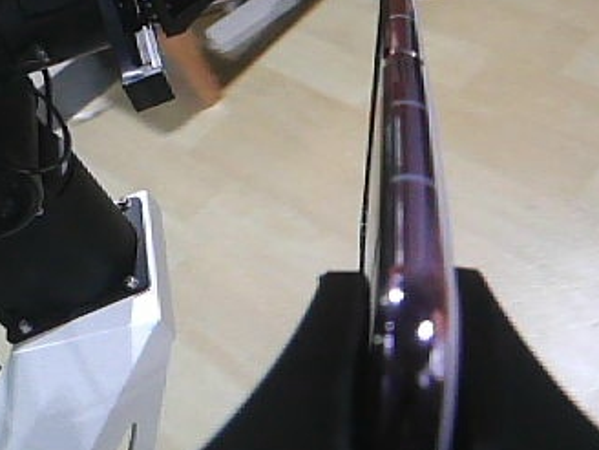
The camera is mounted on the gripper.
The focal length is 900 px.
The spot at (559, 185) is further than the spot at (397, 364) by how much? [metres] Roughly is fine. Digits only. 1.3
Would you say the spot at (329, 2) is behind the spot at (431, 397), depth-wise, from the camera's view? yes
what depth is the spot at (287, 236) at
[metres] Roughly is fine. Digits only. 1.6
Measure the straight-line distance from the spot at (559, 185) to the spot at (287, 236). [metres] Roughly is fine. Digits only. 0.5
